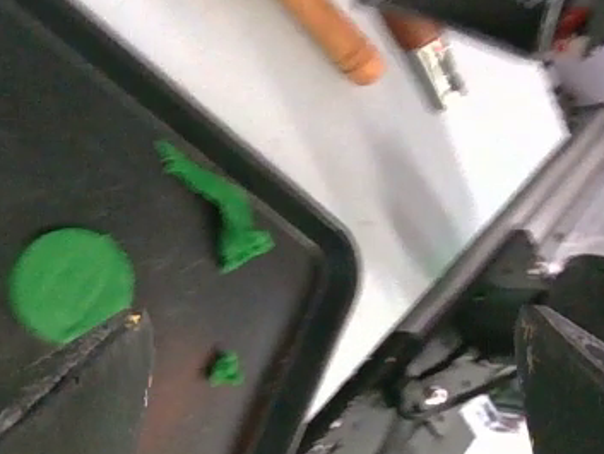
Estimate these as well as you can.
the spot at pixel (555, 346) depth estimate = 12 cm
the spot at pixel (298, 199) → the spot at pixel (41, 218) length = 16 cm
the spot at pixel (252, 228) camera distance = 46 cm
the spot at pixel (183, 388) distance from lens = 45 cm
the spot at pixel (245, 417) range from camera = 47 cm
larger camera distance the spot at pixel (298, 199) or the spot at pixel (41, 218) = The spot at pixel (298, 199)
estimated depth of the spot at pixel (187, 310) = 45 cm
